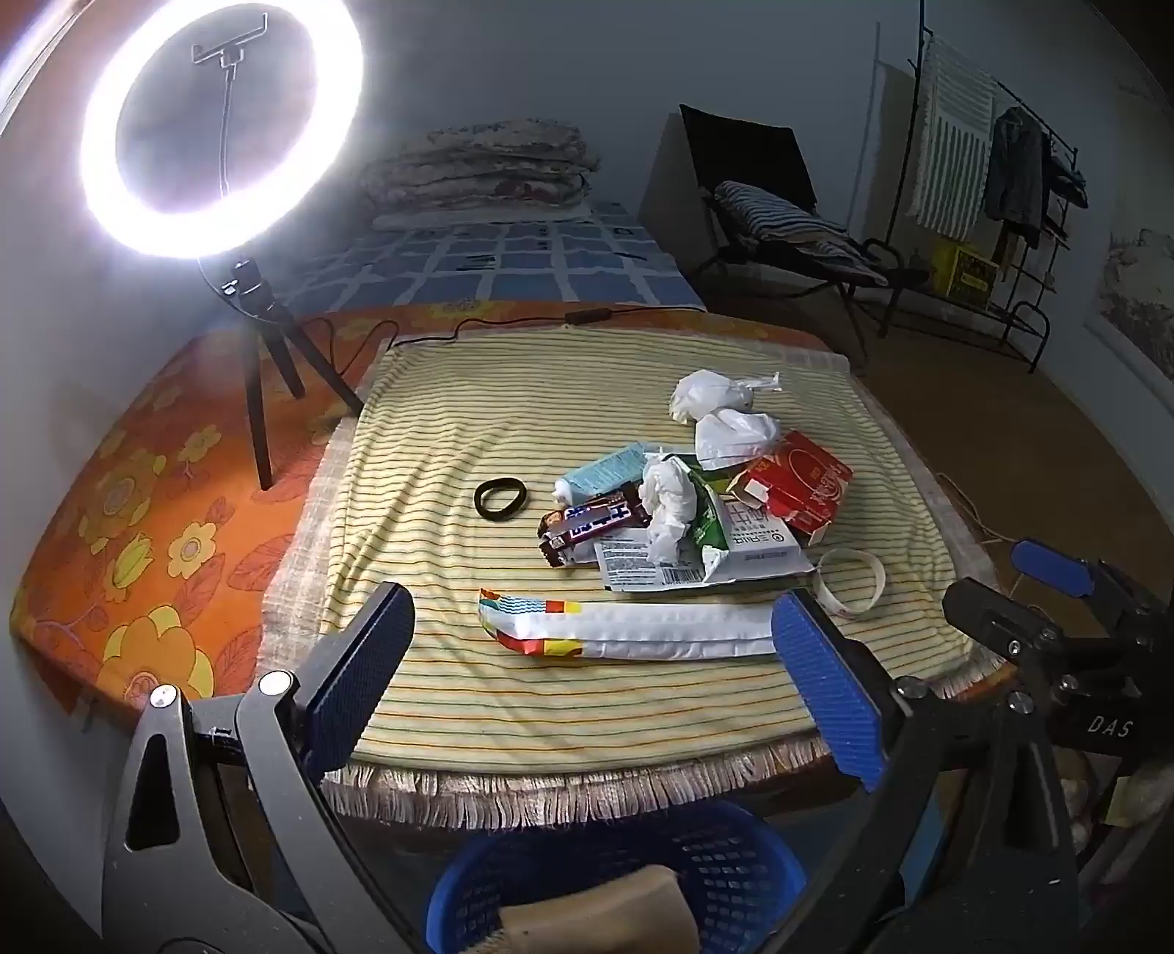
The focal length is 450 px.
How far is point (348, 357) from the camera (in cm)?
52.9
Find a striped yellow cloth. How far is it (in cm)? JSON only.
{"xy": [527, 405], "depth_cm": 44.3}
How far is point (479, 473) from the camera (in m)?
0.370
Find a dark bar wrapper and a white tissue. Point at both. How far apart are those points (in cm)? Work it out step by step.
Dark bar wrapper: at (625, 511), depth ≈ 34.0 cm
White tissue: at (666, 492), depth ≈ 31.7 cm
Difference across the image ≈ 3.2 cm
Depth difference = 34.0 − 31.7 = 2.3 cm
Total distance = √(difference across the image² + depth difference²) = √(3.2² + 2.3²) = 3.9 cm
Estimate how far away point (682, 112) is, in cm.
137.1
